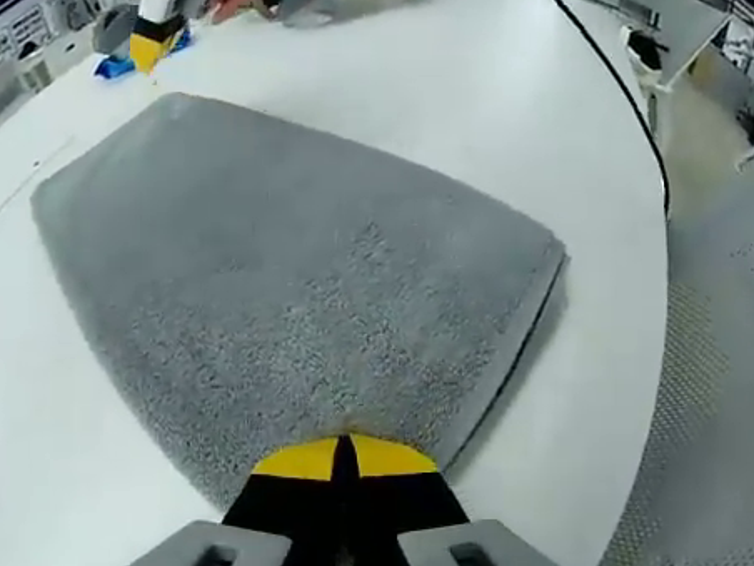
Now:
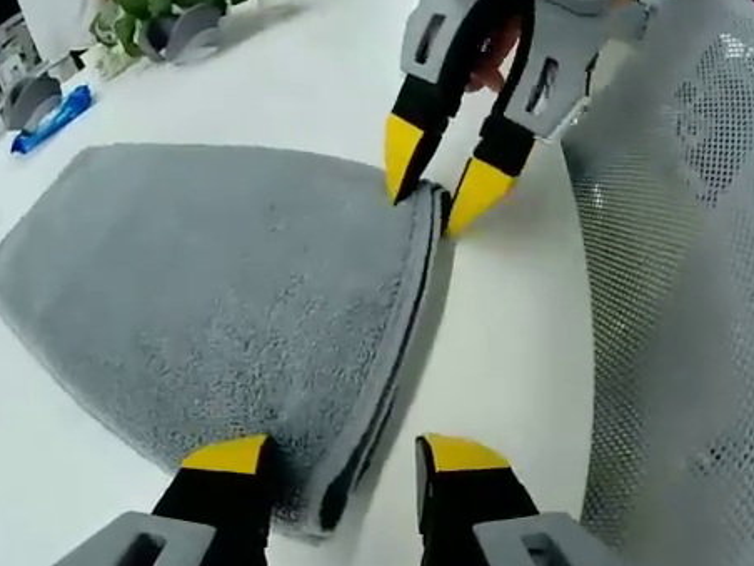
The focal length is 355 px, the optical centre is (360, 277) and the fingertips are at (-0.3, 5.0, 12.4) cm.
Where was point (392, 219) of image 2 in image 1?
[507, 265]
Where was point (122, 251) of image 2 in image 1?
[190, 224]
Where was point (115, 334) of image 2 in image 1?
[165, 313]
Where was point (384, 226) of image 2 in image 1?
[496, 268]
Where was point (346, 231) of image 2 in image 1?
[452, 262]
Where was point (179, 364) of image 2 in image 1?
[230, 366]
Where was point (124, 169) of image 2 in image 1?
[211, 128]
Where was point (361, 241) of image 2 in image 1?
[467, 276]
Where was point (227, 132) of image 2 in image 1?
[331, 114]
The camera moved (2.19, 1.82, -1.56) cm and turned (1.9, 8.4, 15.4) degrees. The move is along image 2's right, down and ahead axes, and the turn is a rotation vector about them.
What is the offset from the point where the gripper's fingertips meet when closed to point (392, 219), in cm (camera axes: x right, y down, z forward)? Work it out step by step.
Same point in image 1: (507, 265)
Lens distortion: too large to triangulate
Estimated depth ≈ 17.2 cm
Right of the camera = (x − centre x) × depth ÷ focal length = (392 − 360) × 17.2 ÷ 355 = 1.6 cm
Down from the camera = (y − centre y) × depth ÷ focal length = (219 − 277) × 17.2 ÷ 355 = -2.8 cm
From the fingertips = (right, down, depth) − fingertips = (1.6, -2.8, 17.2) − (-0.3, 5.0, 12.4) = (1.9, -7.8, 4.8) cm
Between the fingers? no
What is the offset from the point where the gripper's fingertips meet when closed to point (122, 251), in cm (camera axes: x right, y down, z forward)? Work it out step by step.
Same point in image 1: (190, 224)
Lens distortion: too large to triangulate
Estimated depth ≈ 17.2 cm
Right of the camera ≈ -13.8 cm
Down from the camera ≈ -1.5 cm
From the fingertips = (right, down, depth) − fingertips = (-13.8, -1.5, 17.2) − (-0.3, 5.0, 12.4) = (-13.5, -6.5, 4.8) cm
Between the fingers? no
